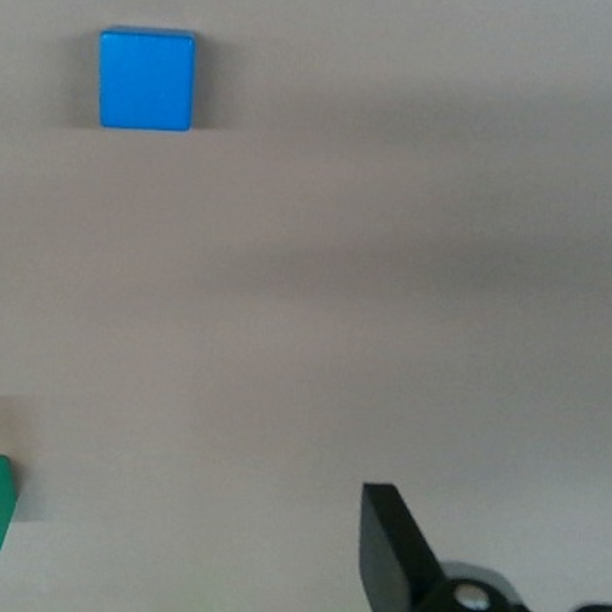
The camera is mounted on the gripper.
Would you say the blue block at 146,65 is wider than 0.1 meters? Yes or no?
No.
